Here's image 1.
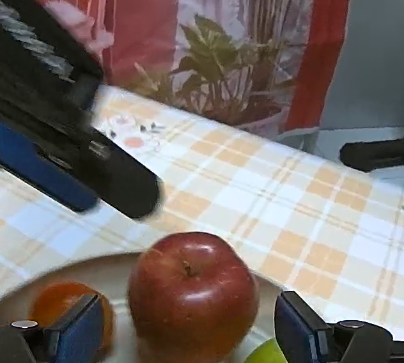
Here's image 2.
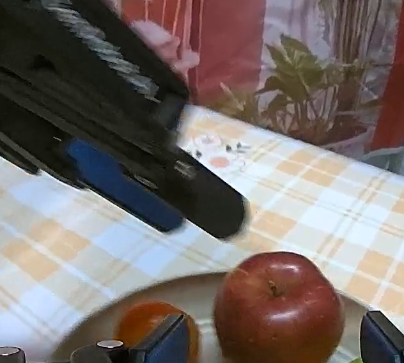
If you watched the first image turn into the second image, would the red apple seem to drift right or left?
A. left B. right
B. right

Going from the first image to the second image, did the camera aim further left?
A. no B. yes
B. yes

